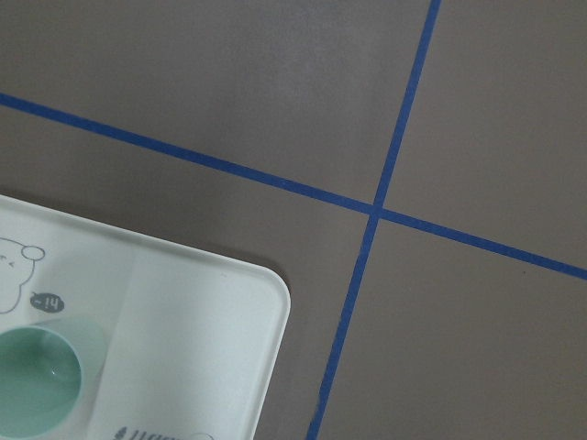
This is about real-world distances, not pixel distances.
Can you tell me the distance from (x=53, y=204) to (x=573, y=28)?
531mm

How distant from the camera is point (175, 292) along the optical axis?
0.376m

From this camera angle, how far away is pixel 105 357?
0.367 metres

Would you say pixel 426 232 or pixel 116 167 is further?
pixel 426 232

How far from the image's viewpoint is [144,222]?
0.375 metres

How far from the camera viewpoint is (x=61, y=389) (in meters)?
0.353

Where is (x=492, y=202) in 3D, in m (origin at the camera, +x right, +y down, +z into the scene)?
(0.195, -0.016, 0.415)

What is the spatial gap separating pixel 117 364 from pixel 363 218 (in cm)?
25.5

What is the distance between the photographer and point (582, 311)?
16.69 inches

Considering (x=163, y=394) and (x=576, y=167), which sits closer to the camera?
(x=163, y=394)

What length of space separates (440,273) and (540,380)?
0.490 feet

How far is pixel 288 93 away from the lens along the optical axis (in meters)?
0.393

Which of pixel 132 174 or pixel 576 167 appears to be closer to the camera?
pixel 132 174

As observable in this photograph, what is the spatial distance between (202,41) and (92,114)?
0.118m

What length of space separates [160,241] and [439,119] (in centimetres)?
28.7

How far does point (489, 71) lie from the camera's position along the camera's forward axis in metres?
0.417

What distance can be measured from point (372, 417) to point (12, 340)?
0.323m

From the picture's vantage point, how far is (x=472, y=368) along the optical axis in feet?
1.341

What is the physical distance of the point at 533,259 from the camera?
1.368 feet

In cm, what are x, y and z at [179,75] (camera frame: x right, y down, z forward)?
(-10.3, -12.9, 38.2)

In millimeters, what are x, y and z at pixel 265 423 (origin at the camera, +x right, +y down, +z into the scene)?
(-26, 186, 383)
